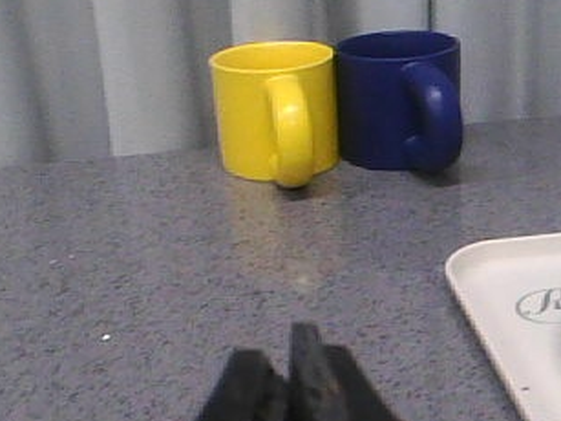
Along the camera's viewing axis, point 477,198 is 569 mm out.
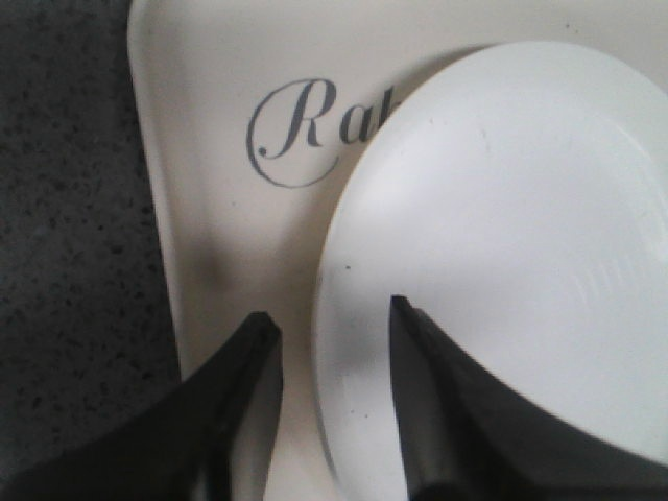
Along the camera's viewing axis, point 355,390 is 154 mm out.
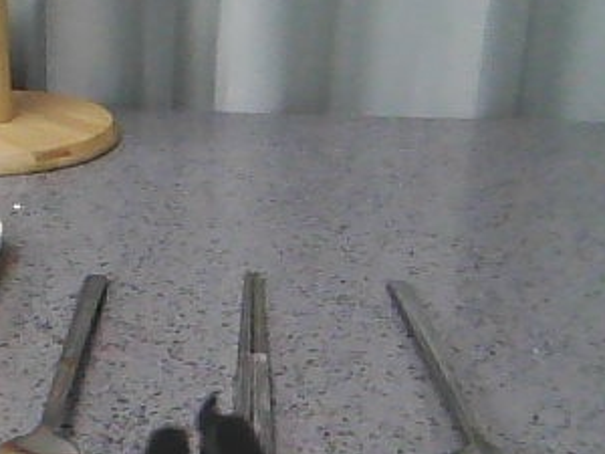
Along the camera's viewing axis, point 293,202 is 506 mm out.
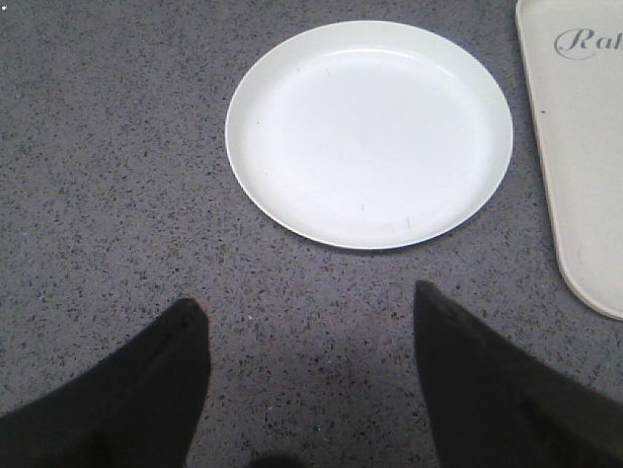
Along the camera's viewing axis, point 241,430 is 261 mm out.
